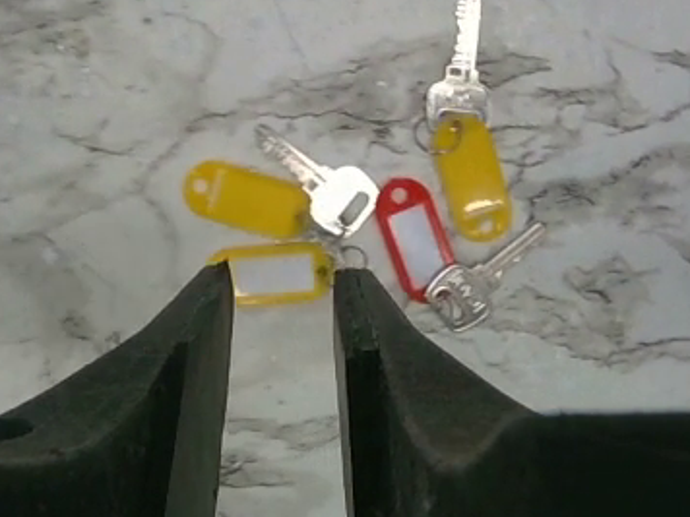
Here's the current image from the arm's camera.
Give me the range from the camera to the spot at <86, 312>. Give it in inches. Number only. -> 11.4
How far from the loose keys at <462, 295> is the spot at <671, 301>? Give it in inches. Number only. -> 3.2
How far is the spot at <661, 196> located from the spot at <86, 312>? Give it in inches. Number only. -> 8.8
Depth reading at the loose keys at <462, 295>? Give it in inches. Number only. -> 11.6
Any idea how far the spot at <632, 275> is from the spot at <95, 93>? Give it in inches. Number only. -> 8.4
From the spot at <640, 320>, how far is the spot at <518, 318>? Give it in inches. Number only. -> 1.9
